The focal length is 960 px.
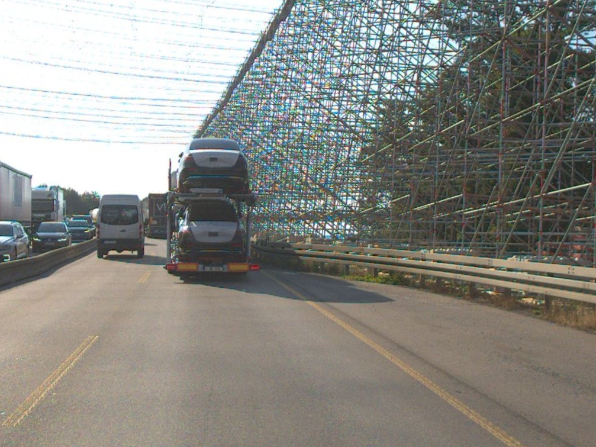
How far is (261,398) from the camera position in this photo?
335 inches

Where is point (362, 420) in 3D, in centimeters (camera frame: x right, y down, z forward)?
(51, 149, 762)

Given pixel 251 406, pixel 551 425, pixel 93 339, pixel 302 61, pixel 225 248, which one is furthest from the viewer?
pixel 302 61

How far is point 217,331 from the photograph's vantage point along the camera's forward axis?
537 inches

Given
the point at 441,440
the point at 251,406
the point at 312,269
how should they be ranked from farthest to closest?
the point at 312,269, the point at 251,406, the point at 441,440

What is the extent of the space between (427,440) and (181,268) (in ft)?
60.8

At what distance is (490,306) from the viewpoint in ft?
61.4

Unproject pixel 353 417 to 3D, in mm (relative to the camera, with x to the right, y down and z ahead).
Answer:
(442, 1476, 7705)

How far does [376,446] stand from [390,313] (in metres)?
10.2

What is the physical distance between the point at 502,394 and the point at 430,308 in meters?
9.09

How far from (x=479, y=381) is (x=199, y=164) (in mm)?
16222

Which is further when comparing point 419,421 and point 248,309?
point 248,309

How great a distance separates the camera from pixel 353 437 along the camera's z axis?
276 inches

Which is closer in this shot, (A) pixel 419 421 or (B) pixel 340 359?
(A) pixel 419 421

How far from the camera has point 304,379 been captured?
377 inches

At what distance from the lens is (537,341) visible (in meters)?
13.0

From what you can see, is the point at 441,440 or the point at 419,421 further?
the point at 419,421

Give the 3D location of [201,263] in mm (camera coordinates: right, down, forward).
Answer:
(-2594, 1028, 25584)

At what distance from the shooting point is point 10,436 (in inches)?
266

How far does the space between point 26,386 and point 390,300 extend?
11.7 meters

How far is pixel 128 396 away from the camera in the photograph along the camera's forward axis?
8411 mm

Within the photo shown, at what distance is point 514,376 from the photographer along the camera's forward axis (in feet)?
32.8

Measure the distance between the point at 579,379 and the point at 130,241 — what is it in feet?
102
